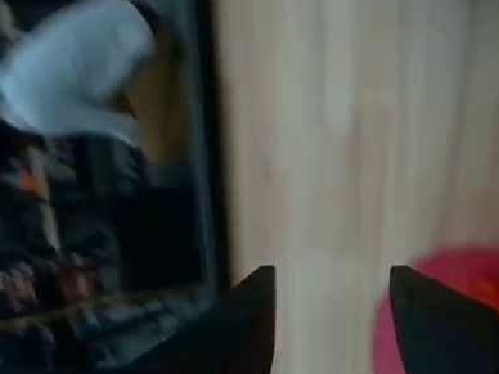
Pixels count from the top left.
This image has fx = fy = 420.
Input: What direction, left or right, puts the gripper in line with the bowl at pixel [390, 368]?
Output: right
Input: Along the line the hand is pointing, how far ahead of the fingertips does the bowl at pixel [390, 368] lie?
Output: 1.9 inches
